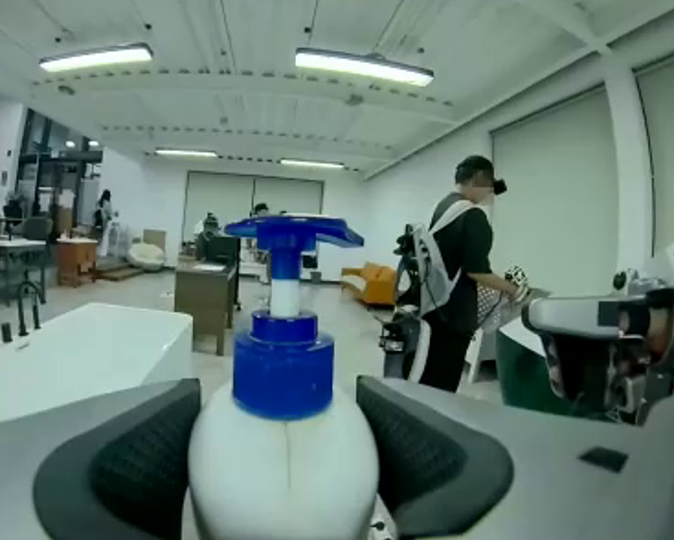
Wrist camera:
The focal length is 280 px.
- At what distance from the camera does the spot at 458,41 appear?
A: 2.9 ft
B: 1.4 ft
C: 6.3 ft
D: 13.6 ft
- C
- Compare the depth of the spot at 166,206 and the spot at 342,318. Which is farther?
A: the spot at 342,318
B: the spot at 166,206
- B
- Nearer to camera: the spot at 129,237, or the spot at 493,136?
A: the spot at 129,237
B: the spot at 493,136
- B
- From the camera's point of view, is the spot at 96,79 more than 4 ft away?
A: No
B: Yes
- B
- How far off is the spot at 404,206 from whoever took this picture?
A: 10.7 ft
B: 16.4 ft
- B
